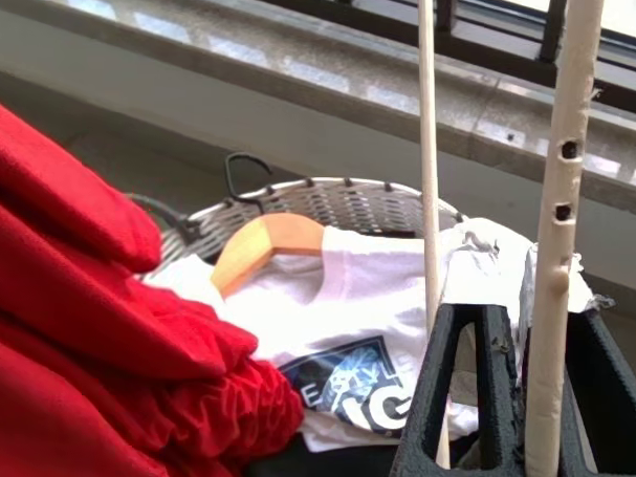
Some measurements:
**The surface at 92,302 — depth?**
It's 36.0 cm away.

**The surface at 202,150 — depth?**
It's 112.1 cm away.

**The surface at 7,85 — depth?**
It's 128.2 cm away.

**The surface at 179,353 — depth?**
It's 40.2 cm away.

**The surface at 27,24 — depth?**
It's 108.6 cm away.

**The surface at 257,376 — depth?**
It's 50.9 cm away.

